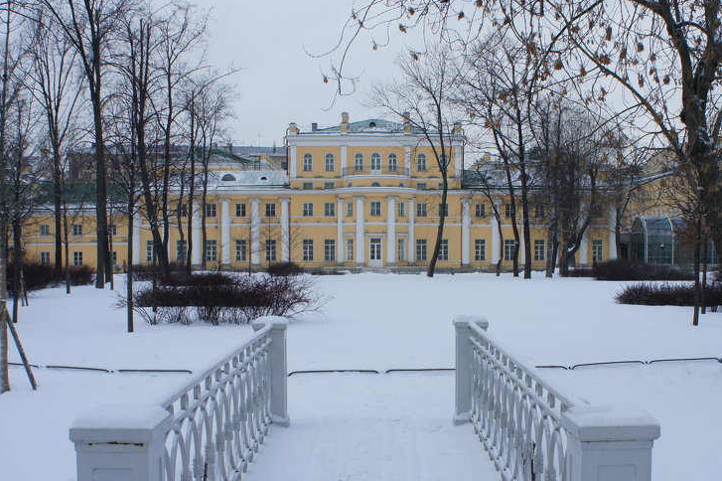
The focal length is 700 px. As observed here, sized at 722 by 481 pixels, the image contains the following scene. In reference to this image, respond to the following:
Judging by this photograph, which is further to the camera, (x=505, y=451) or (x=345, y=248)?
(x=345, y=248)

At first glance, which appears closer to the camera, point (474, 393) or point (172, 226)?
point (474, 393)

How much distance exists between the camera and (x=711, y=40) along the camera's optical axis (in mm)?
5969

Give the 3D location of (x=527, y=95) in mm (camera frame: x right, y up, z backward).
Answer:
(1621, 1398, -6746)

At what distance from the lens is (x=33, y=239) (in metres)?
53.6

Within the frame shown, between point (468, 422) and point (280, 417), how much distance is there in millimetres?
1655

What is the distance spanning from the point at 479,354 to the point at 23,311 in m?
14.7

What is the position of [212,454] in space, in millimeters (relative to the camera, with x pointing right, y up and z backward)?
(-791, -1141, -3708)

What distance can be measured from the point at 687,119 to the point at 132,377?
23.6 ft

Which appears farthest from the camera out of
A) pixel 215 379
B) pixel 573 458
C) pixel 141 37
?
pixel 141 37

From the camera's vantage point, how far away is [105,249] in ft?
92.9

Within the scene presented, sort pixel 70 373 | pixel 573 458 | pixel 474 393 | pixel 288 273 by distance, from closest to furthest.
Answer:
pixel 573 458, pixel 474 393, pixel 70 373, pixel 288 273

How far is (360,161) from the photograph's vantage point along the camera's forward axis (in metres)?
57.2

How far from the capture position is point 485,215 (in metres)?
53.8

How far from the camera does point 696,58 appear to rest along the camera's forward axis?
739cm

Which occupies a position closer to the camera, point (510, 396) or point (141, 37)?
point (510, 396)

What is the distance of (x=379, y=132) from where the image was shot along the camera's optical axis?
187ft

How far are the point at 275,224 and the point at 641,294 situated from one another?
37999 millimetres

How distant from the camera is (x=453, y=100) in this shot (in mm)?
31491

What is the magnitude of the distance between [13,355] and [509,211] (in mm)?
40145

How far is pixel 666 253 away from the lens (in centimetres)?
4416

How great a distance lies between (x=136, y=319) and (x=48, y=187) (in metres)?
19.0

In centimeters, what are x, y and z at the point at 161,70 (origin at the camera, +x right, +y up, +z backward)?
(-733, 626, -2693)
